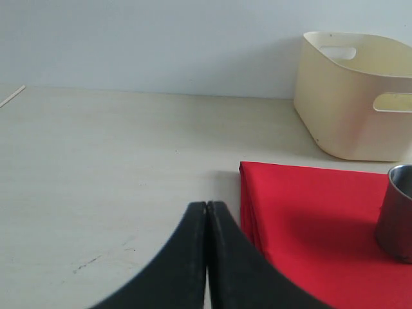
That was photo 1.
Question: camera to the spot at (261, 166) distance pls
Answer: 43.8 cm

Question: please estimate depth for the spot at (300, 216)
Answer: 35.1 cm

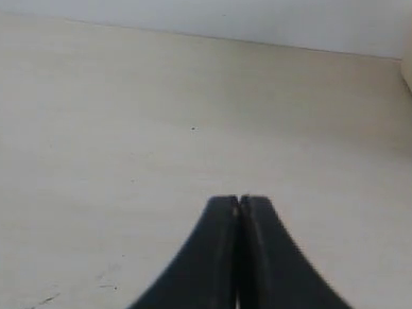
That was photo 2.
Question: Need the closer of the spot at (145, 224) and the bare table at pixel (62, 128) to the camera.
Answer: The spot at (145, 224)

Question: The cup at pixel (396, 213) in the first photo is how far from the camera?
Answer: 30.2 cm

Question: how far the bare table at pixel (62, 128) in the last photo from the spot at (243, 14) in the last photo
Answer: 29.0 cm

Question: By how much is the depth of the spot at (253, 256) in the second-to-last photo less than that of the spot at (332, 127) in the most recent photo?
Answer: 44.3 cm

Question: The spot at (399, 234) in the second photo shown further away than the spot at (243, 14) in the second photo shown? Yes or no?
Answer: No

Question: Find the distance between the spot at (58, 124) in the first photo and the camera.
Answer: 54.4 cm

